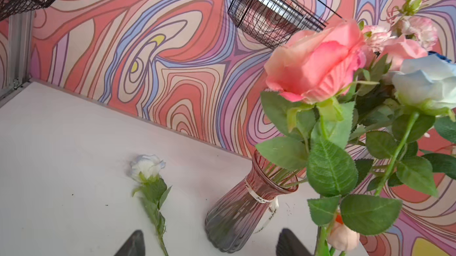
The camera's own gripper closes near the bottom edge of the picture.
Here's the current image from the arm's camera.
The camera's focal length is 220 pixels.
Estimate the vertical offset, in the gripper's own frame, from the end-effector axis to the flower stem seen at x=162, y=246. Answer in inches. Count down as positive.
12.2
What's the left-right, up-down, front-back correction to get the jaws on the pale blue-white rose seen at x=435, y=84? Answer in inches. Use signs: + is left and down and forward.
-9.4, -0.5, 6.2
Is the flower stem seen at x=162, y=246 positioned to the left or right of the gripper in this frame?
left
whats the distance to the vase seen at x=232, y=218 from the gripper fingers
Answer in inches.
15.1
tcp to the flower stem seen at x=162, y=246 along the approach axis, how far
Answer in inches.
8.5
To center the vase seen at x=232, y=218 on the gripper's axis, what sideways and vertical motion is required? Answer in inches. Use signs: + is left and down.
-1.8, 11.2
